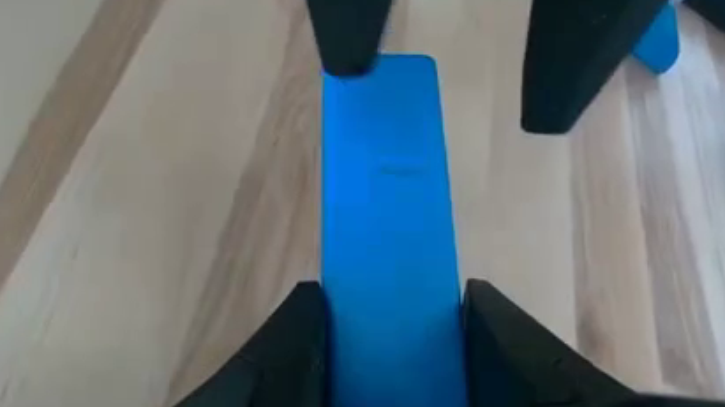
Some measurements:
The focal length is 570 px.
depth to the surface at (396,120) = 108 mm
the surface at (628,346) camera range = 218 mm
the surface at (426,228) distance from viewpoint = 99 mm
